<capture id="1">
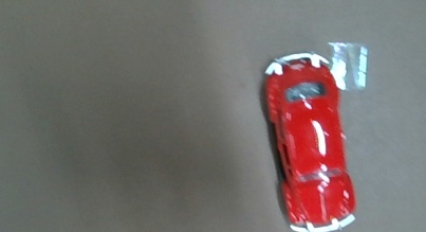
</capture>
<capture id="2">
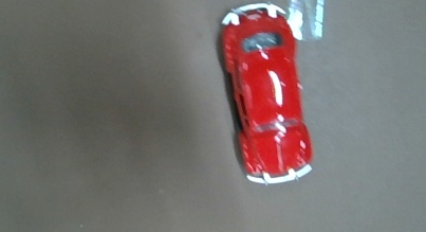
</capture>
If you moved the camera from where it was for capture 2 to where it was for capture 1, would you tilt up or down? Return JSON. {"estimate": "up"}
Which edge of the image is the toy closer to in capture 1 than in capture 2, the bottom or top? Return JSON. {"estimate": "bottom"}
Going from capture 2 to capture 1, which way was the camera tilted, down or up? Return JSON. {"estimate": "up"}
